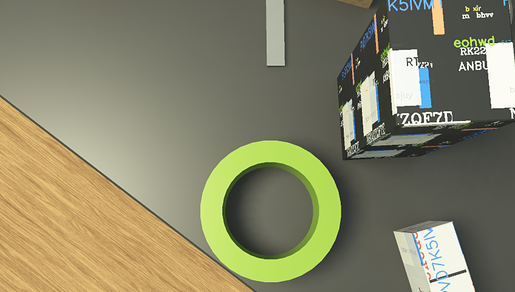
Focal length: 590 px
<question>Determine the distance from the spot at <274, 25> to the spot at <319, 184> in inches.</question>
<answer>approximately 6.0 inches</answer>
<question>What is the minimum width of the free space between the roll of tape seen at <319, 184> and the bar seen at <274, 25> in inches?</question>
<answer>approximately 2.8 inches</answer>
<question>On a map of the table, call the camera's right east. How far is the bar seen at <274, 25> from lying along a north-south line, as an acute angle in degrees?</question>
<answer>approximately 2 deg</answer>
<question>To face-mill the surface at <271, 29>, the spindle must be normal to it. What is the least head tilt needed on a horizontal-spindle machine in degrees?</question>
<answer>approximately 90 deg</answer>
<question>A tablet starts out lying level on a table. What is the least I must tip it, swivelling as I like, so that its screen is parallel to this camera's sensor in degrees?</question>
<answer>approximately 7 deg</answer>
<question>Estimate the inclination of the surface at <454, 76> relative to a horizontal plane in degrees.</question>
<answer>approximately 0 deg</answer>
